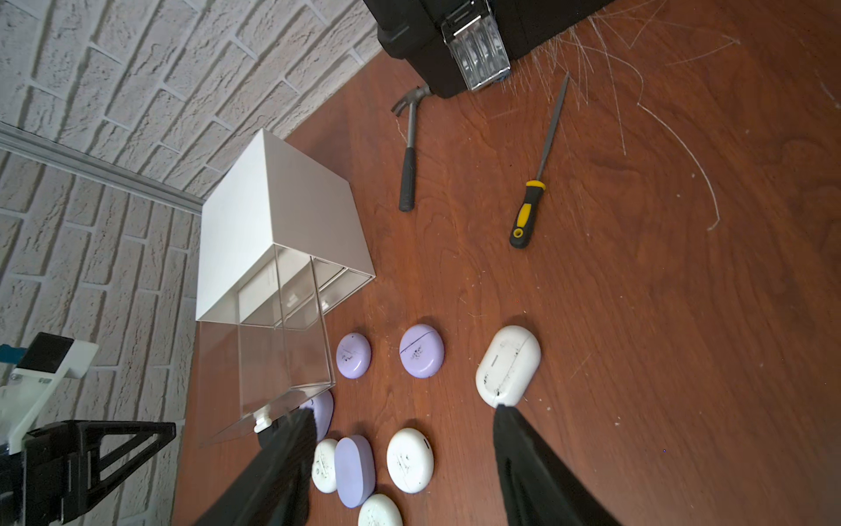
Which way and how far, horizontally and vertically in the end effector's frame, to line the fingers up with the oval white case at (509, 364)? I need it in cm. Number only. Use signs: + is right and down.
[8.3, 9.3]
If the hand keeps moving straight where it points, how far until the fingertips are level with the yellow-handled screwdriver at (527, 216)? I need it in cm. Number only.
19.9
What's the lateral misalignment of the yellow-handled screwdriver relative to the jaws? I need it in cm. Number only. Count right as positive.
11.0
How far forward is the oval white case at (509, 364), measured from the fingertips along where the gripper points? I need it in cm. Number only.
11.8
